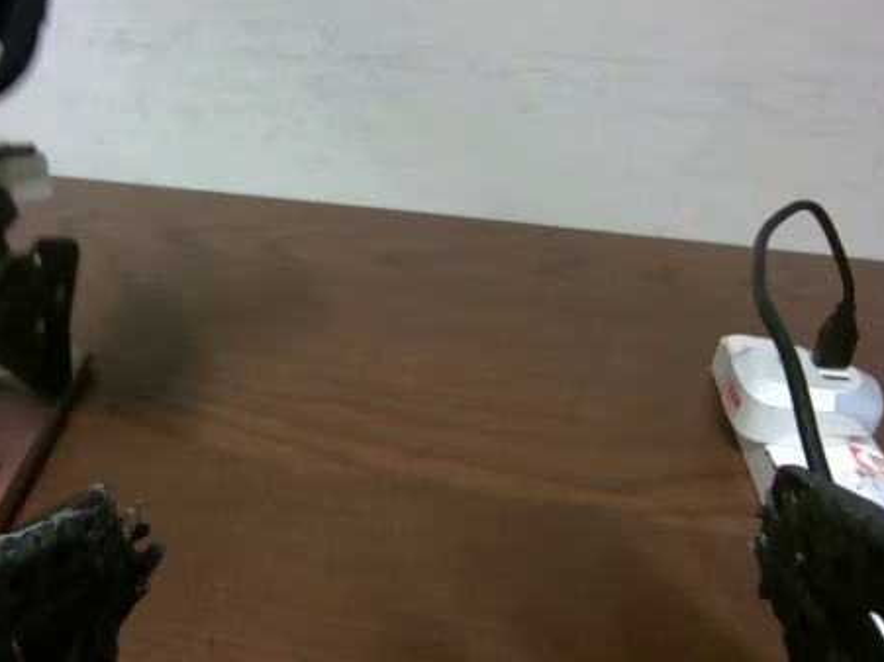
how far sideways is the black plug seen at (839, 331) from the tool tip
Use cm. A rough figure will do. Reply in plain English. For the black plug seen at (839, 331): 21 centimeters to the right.
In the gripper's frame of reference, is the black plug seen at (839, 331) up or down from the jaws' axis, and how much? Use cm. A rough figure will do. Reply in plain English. The gripper's vertical error to the black plug seen at (839, 331), expressed in its own frame, is 8 centimeters down.
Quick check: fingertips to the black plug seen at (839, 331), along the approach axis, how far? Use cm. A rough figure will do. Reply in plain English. The black plug seen at (839, 331): 22 centimeters.
